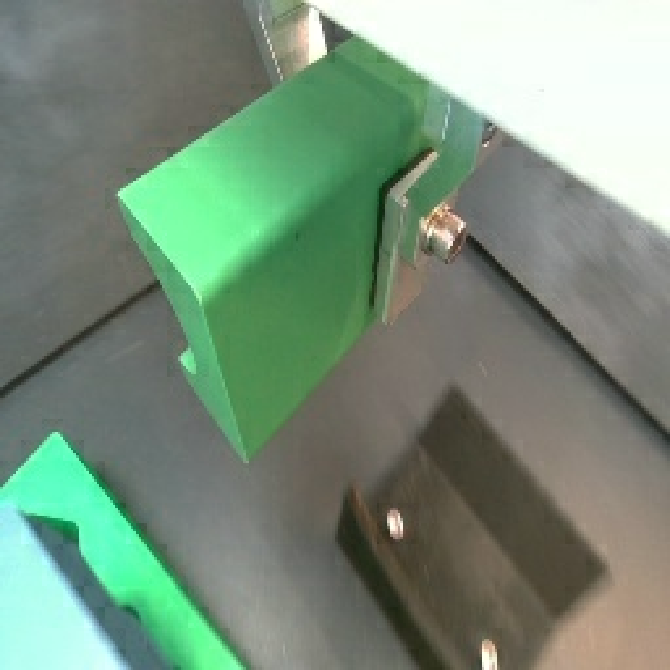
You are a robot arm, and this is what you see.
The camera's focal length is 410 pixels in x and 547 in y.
**If you measured from the camera, would pixel x=294, y=527 or pixel x=396, y=218 be closer?**
Pixel x=396, y=218

**If you measured from the camera, would pixel x=116, y=283 or pixel x=32, y=464 be closer?**
Pixel x=32, y=464

**If you measured from the camera, would pixel x=446, y=158 or pixel x=51, y=283 be closer?**
Pixel x=446, y=158

**Compute the norm of the vector from pixel x=32, y=464 to pixel x=51, y=283. Give it in centimetres.**
11.5 centimetres

**Along the viewing direction, how far away is pixel x=529, y=440, in centimetres?**
30.2 centimetres

